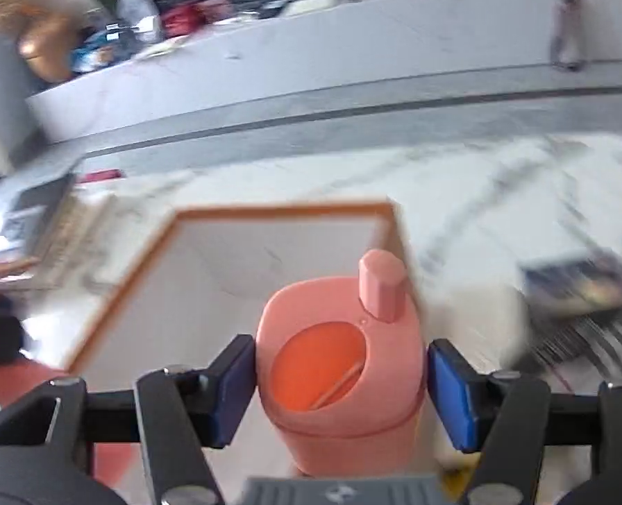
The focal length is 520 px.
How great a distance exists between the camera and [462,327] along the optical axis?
1.222ft

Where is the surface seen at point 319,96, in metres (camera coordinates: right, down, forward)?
(0.027, -0.556, 1.803)

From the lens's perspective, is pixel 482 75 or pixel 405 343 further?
pixel 482 75

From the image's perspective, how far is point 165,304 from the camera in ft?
1.492

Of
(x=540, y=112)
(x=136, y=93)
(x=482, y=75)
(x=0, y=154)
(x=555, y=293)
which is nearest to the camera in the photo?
(x=555, y=293)

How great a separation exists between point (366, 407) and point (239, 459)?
0.294 metres

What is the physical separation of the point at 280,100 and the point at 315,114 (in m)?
0.265

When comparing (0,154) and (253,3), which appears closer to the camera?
(253,3)

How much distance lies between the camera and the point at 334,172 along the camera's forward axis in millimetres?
646

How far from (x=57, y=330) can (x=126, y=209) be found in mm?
238

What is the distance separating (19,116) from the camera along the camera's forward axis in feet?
8.040

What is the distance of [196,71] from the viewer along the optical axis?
6.399ft

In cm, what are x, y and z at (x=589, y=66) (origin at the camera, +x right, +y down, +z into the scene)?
(88.9, -59.2, 142.1)

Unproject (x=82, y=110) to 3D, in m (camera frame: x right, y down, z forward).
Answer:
(-1.114, -0.670, 2.282)

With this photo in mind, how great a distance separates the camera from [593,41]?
54.84 inches

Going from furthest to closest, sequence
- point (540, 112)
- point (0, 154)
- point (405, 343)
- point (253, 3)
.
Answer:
point (0, 154) > point (253, 3) > point (540, 112) > point (405, 343)

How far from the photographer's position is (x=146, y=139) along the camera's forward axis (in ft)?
6.704

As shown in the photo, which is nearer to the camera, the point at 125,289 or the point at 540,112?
the point at 125,289

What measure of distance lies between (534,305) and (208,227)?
28.4 cm

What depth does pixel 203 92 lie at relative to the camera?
2005 millimetres

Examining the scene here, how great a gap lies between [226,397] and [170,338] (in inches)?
14.57

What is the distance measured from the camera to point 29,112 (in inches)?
98.58

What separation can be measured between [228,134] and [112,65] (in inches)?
29.32
